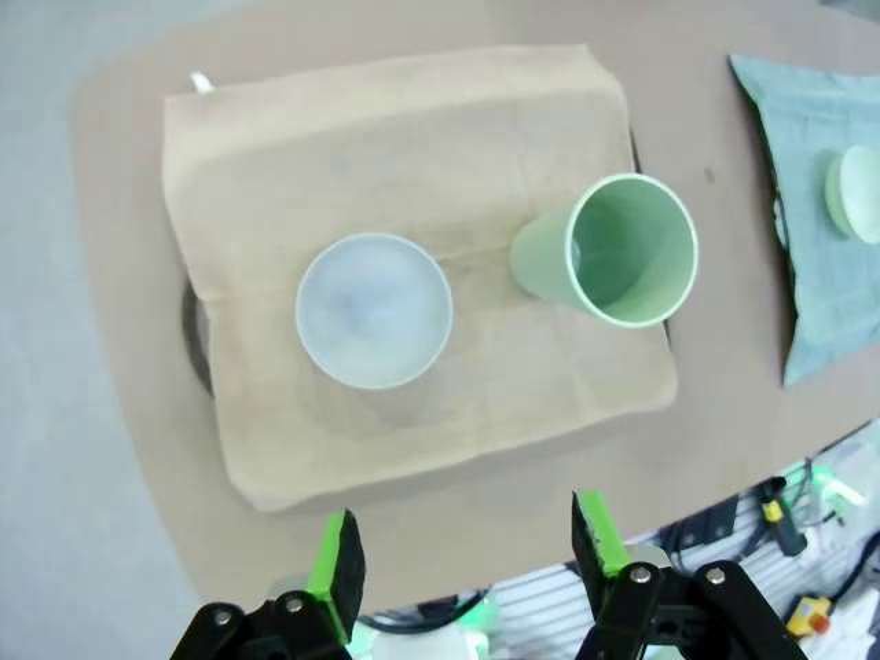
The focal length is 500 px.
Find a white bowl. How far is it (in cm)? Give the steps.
Pixel: (374, 310)
Edges: (296, 311), (453, 311)
Size in pixels = 453 - 296 = 157 px
Physical size ≈ 12.5 cm
Distance from the camera = focal length * physical size / size in pixels = 500 * 12.5 / 157 = 39.8 cm
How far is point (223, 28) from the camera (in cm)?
36.1
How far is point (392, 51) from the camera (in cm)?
39.5
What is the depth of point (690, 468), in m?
0.535
